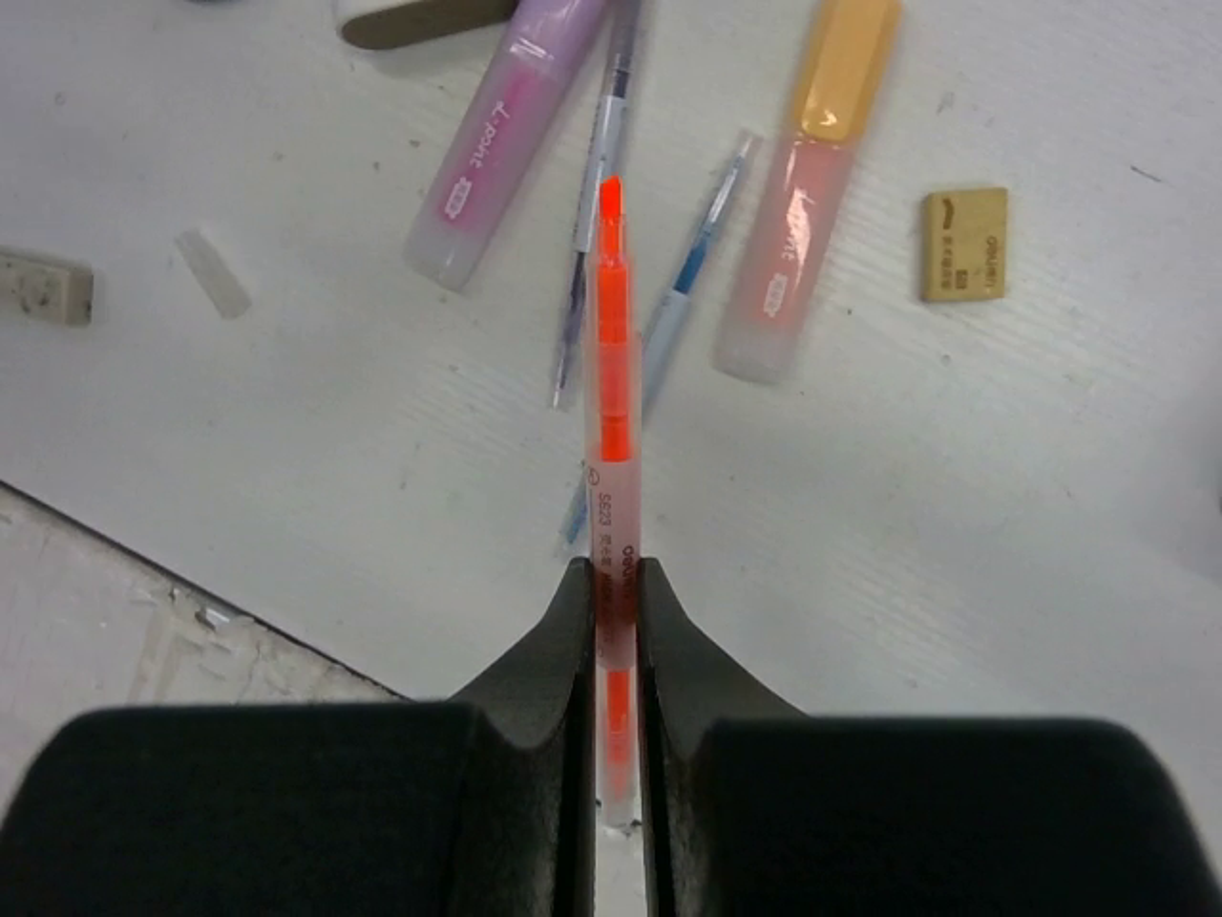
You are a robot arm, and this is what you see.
Query: Width of the tan block eraser please. [inches]
Result: 1 inch
Query: closer one? the purple marker / the thin orange-red pen
Result: The thin orange-red pen
Query: What distance is the tan block eraser from the camera at? [inches]
Result: 9 inches
Query: In three-dimensional space, how far apart are the purple marker at (501, 144) and the thin orange-red pen at (608, 383)? [inches]
Result: 6 inches
